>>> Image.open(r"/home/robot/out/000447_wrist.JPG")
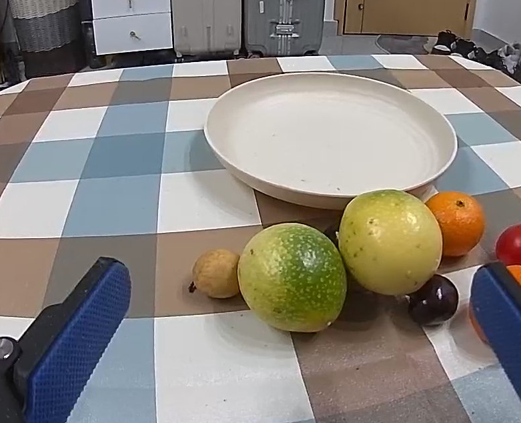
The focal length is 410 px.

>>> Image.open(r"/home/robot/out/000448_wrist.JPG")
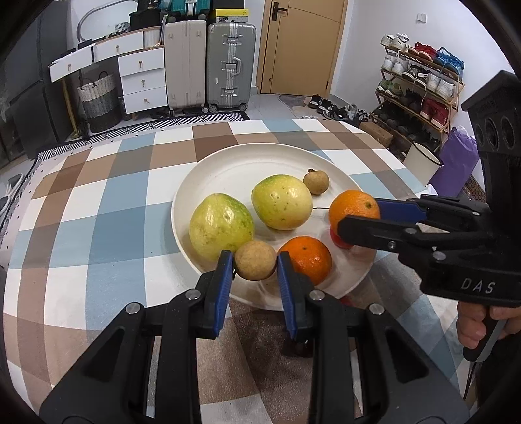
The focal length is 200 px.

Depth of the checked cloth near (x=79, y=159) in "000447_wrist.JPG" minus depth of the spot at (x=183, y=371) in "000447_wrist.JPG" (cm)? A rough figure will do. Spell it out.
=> fourteen centimetres
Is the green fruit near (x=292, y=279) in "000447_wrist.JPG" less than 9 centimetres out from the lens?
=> no
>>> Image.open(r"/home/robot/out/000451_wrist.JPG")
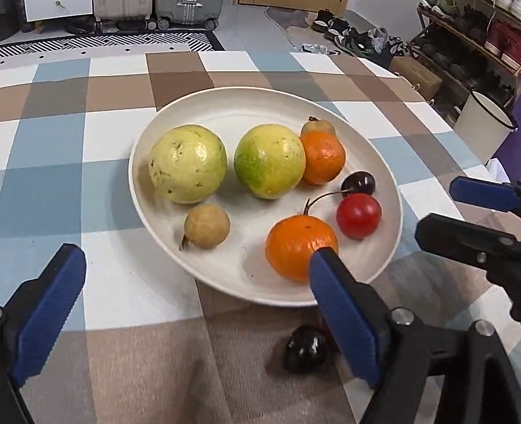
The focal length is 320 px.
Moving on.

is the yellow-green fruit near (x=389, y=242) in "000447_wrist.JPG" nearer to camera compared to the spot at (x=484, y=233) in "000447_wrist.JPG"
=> yes
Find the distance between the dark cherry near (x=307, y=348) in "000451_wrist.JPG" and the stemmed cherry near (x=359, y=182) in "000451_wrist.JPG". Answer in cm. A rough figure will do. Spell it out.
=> fifteen centimetres
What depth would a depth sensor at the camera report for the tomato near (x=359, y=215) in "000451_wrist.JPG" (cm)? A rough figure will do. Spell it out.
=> twenty-four centimetres
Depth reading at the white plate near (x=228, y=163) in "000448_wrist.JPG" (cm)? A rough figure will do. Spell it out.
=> twenty-five centimetres
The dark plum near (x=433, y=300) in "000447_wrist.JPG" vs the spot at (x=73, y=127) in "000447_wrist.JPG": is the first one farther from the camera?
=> no
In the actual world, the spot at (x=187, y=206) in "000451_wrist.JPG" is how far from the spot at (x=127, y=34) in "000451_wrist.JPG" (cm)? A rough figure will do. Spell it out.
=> one hundred sixty-three centimetres
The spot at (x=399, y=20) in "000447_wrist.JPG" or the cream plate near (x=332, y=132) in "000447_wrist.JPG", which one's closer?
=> the cream plate near (x=332, y=132) in "000447_wrist.JPG"
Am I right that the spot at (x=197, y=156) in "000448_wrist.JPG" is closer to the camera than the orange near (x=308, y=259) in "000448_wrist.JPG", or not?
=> no
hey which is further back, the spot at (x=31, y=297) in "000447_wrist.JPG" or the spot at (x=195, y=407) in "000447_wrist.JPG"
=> the spot at (x=31, y=297) in "000447_wrist.JPG"
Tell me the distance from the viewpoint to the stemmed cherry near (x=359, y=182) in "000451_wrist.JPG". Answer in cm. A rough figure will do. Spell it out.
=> twenty-six centimetres
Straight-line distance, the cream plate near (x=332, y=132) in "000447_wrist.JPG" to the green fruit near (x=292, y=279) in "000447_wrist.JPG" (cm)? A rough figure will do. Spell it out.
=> twenty-one centimetres
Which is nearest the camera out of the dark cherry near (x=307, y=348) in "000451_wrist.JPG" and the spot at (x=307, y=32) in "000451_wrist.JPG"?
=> the dark cherry near (x=307, y=348) in "000451_wrist.JPG"
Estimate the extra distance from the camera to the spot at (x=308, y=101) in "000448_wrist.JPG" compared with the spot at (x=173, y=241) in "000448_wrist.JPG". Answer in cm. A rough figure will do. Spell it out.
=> one hundred ninety-three centimetres
